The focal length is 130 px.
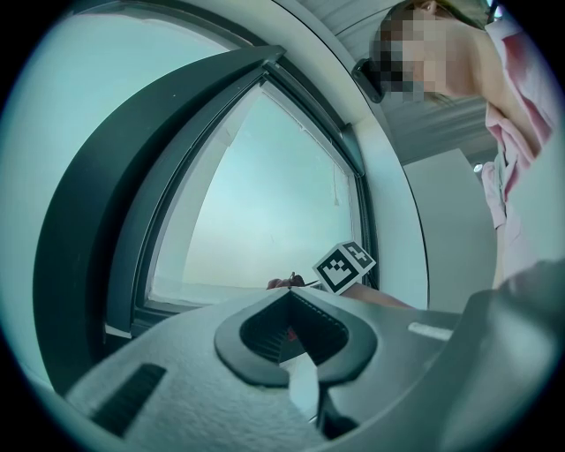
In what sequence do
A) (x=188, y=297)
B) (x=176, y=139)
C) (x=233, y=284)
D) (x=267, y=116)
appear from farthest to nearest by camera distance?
(x=267, y=116), (x=233, y=284), (x=188, y=297), (x=176, y=139)

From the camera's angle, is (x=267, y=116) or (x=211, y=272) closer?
(x=211, y=272)

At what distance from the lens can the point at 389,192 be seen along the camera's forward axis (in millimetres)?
704

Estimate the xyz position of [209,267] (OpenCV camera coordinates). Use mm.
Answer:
(-139, 79, 221)

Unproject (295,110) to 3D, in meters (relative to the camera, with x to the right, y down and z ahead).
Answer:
(0.045, -0.500, 0.481)

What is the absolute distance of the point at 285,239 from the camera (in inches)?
14.11

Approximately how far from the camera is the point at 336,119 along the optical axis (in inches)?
42.15

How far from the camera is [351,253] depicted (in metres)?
0.198

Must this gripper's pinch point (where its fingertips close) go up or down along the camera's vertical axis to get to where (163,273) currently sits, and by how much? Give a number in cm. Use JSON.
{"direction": "down", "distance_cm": 2.6}

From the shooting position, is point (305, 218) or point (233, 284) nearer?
point (233, 284)

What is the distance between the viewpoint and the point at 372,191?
2.560 ft

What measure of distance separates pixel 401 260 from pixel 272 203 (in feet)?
2.358

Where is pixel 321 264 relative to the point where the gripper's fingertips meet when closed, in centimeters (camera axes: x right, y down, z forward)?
(5.3, 1.3, 10.3)

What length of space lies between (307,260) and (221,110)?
0.441 metres

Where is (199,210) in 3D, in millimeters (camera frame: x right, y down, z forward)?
(-161, -26, 225)

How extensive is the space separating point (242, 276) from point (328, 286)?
0.561 feet

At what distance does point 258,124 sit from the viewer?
365 millimetres

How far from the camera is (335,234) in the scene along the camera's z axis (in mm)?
568

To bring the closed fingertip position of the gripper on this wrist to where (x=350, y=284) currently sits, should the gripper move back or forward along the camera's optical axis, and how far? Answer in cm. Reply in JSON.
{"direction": "forward", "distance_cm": 6.9}

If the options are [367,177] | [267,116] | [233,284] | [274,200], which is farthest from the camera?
[367,177]

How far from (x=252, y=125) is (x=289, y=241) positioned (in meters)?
0.368

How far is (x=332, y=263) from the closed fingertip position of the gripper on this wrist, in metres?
0.116

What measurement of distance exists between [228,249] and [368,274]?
2.163ft

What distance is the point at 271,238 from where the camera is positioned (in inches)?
12.91

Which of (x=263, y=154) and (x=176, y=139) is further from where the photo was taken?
(x=263, y=154)

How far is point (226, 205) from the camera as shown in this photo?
0.870 feet

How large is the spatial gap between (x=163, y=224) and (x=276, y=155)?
0.359 meters
